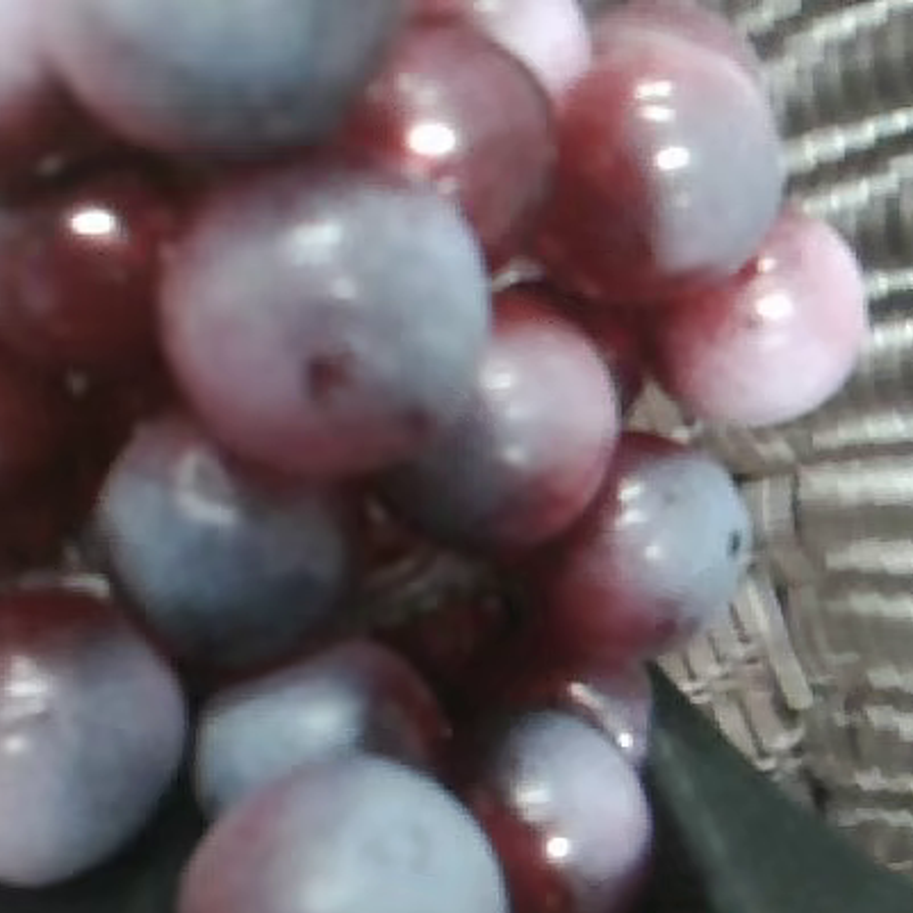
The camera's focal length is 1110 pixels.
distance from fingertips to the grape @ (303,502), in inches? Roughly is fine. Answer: roughly 2 inches
